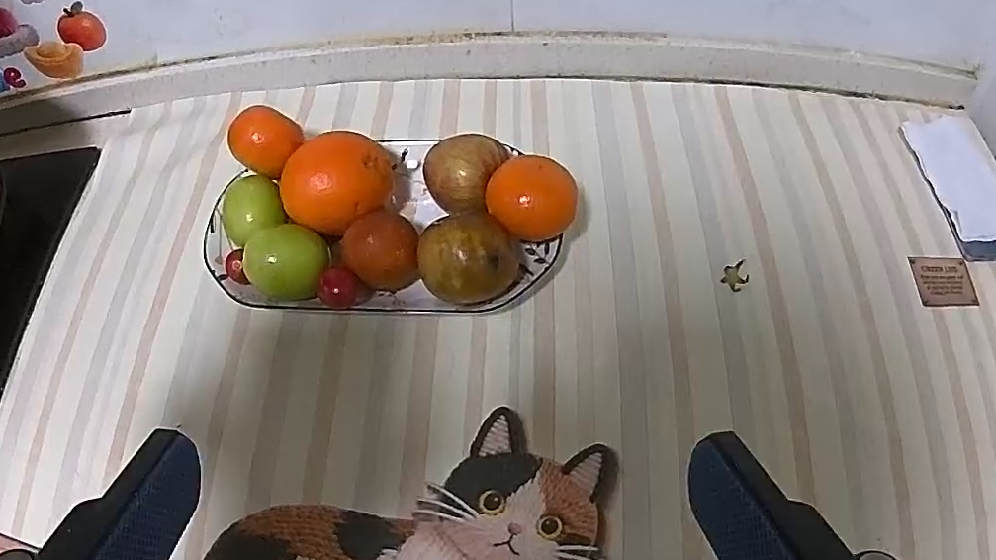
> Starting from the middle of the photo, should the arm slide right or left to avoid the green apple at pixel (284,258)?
right
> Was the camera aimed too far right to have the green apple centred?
yes
